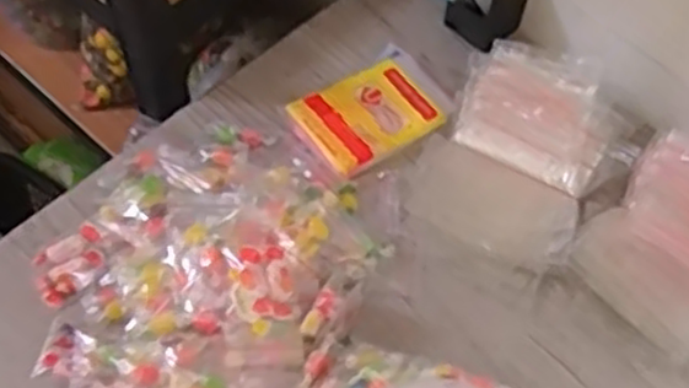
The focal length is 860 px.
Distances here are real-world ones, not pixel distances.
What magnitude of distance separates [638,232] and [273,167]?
1.020 feet

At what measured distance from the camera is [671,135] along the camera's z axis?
2.357 feet

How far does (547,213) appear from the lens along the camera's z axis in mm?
726

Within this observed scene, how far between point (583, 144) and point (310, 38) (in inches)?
11.32

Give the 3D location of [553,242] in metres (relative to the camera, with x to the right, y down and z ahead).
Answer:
(0.174, 0.041, 0.719)

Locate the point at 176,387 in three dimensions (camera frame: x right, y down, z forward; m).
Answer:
(-0.125, 0.143, 0.634)

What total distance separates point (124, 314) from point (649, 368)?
418 millimetres

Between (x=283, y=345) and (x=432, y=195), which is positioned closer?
(x=283, y=345)

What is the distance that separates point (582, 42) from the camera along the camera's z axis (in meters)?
0.788

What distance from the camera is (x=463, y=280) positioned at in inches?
28.65

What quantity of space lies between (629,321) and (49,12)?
0.809 meters

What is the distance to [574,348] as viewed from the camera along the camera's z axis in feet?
2.265

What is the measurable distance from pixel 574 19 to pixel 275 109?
0.941ft

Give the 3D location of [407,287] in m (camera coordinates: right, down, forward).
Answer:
(0.052, 0.078, 0.716)

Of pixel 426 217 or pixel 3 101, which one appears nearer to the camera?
pixel 426 217

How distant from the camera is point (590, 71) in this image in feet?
2.489

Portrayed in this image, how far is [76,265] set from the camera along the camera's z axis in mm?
704

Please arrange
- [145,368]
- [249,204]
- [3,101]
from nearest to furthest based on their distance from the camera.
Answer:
[145,368], [249,204], [3,101]

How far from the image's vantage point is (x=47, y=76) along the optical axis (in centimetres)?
114.5

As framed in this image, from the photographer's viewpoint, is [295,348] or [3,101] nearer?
[295,348]

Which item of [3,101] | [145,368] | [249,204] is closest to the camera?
[145,368]

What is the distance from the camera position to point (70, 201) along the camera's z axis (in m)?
0.744

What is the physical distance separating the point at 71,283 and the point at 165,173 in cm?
12.1
